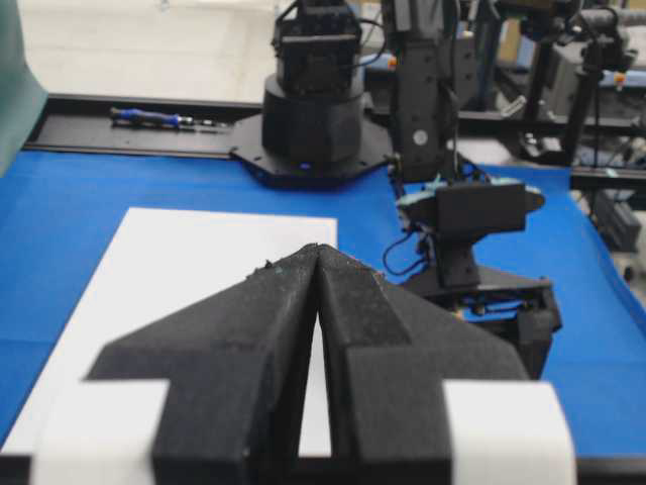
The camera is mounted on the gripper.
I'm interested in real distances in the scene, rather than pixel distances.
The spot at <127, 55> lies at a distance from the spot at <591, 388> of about 315.2cm.
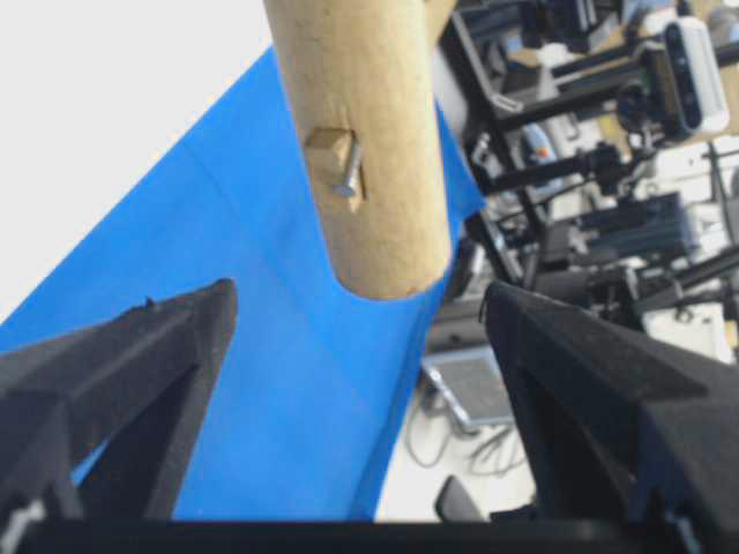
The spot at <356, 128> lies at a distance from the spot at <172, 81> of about 31.9cm.
